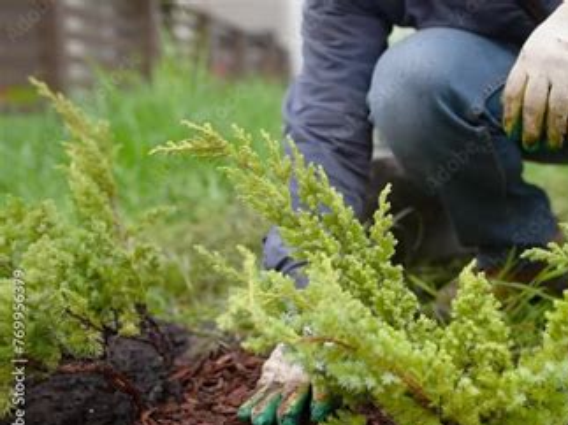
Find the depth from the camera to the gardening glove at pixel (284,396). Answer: The distance from the camera to the gardening glove at pixel (284,396) comes out to 1.69 meters.
